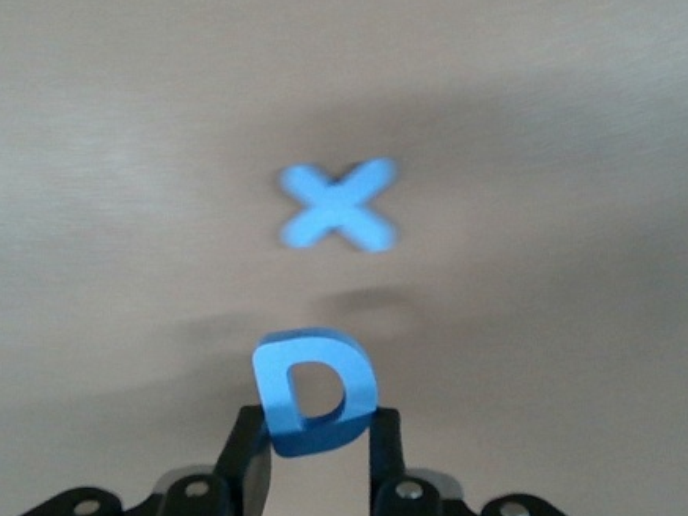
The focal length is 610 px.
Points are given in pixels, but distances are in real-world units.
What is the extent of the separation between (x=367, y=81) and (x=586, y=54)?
0.238ft

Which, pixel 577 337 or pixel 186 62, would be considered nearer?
pixel 186 62

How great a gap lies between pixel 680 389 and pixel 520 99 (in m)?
0.118

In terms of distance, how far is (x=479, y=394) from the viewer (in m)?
0.210

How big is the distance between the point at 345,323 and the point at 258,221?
44mm

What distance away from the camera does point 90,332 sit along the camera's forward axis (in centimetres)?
19.8

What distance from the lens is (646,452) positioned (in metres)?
0.218

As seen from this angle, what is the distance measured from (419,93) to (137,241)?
10.1 cm

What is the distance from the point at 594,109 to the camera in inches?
7.77

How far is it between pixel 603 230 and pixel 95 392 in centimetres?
17.7

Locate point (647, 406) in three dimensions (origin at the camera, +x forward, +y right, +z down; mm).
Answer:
(215, 108, 53)

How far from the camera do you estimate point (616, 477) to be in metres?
0.219

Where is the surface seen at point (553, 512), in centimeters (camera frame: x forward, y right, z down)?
(11.2, 3.8, 4.6)

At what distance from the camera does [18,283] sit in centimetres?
19.4

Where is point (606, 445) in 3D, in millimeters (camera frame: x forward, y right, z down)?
(216, 93, 67)

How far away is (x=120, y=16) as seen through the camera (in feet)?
0.601

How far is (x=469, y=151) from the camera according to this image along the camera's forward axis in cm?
19.7

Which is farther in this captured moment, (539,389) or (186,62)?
(539,389)

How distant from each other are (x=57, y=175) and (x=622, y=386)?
0.201m

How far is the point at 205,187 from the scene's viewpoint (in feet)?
0.634
